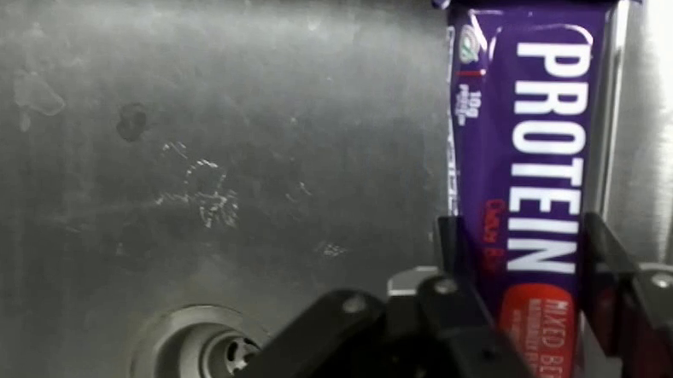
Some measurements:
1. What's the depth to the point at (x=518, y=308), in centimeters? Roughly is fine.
15 centimeters
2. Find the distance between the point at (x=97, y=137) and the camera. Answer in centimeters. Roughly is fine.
40 centimeters
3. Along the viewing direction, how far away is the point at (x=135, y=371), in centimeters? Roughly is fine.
43 centimeters
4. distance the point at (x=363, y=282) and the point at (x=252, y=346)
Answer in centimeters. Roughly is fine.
9 centimeters
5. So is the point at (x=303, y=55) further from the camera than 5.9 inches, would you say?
Yes
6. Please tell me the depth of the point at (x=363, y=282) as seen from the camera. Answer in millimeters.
362 millimeters
